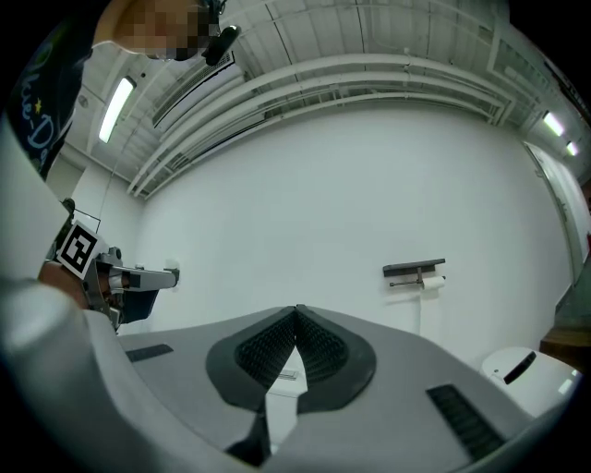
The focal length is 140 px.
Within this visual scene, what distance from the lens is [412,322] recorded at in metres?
0.475

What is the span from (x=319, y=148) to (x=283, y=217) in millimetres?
636

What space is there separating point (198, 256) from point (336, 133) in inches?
60.35

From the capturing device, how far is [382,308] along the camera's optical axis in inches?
21.52

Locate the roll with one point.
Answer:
[431, 281]

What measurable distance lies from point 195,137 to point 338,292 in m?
2.041

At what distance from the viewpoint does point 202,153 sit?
1462 millimetres

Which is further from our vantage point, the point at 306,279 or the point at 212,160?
the point at 212,160

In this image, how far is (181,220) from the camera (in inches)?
49.99

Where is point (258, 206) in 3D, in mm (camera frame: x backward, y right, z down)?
(-960, -271, -207)

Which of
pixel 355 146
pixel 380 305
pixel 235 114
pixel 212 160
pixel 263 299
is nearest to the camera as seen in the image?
pixel 380 305

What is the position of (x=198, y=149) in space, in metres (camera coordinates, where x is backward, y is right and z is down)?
(-1.446, -1.297, -1.143)

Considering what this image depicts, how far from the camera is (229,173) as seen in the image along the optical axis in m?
1.231

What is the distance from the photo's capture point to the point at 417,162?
70.4 cm

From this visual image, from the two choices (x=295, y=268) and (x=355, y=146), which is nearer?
(x=295, y=268)

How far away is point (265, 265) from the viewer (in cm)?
79.5

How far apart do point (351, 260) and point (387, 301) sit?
26.2cm

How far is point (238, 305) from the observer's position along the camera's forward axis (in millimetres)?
763
